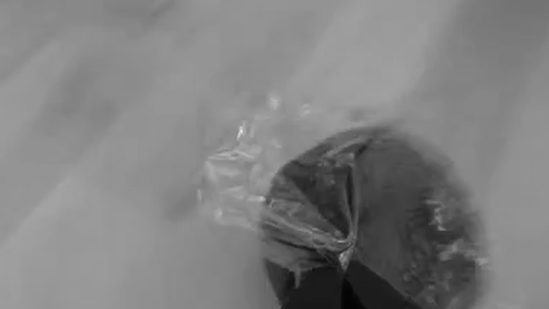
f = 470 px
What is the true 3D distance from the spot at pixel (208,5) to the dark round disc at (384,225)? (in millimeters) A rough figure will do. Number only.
126
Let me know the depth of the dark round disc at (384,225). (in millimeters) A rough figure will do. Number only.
147
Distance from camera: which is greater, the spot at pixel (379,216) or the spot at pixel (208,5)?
spot at pixel (208,5)
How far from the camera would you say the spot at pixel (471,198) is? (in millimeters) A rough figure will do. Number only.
175
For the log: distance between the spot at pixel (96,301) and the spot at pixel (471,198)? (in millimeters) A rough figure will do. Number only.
137
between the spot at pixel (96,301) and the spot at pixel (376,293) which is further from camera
spot at pixel (96,301)
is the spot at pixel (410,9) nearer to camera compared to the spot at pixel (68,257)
No
